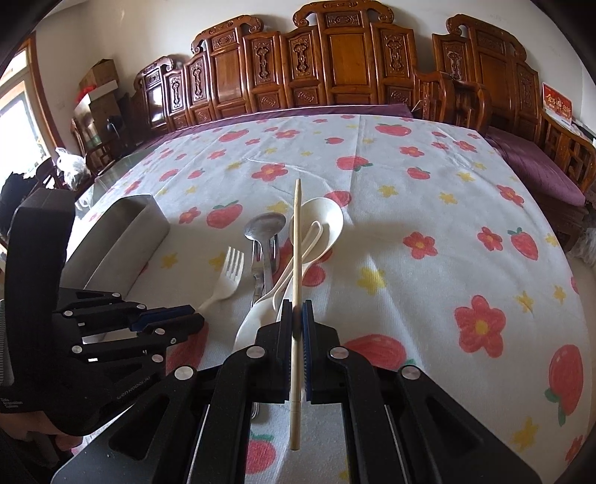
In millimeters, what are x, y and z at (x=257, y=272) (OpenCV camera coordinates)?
(-36, 20, 211)

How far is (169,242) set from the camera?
0.267m

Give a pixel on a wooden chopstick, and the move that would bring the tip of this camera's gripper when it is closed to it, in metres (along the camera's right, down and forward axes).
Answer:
(297, 231), offset (-0.001, -0.051, 0.035)

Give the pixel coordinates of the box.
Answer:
(123,231)

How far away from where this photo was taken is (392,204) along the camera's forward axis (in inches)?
9.67

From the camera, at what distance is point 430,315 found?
0.154 m

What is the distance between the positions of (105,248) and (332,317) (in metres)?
0.354

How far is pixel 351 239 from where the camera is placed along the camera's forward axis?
0.720 feet

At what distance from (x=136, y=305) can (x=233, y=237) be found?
0.133 metres

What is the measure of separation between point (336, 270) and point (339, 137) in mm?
313

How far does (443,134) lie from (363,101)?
756 millimetres

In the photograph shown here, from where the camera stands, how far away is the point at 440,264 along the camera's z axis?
0.182 metres

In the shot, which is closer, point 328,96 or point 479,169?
point 479,169

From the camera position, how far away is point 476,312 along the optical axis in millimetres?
144

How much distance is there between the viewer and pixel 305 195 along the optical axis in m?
0.282

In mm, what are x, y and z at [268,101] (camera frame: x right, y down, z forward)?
(-160, -849, 1093)

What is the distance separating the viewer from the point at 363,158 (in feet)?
1.078

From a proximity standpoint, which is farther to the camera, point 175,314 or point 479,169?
point 479,169

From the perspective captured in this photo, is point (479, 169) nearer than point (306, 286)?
No
